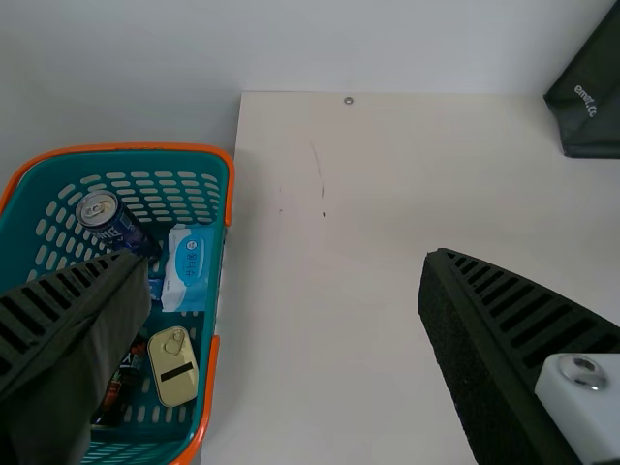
### Camera-wise, the point at 172,427 or the point at 526,104, which is closer? Reply in plain English.
The point at 172,427, it seems.

### The point at 306,308 further away than the point at 76,84?
Nope

### How far would I have to move to get from the point at 16,82 to the point at 67,74 in a straight line? Reply in plain English.
approx 8.4 centimetres

### What's the z-distance of the point at 16,82 from the camera? Reply in plain English.
Approximately 57.1 centimetres.

### How far is it from the point at 306,308 over to the point at 526,104? Reply in plain English.
Looks like 47.8 centimetres.

### distance from camera to the point at 67,74? Reply in plain English.
The point at 67,74 sits about 56.2 centimetres away.

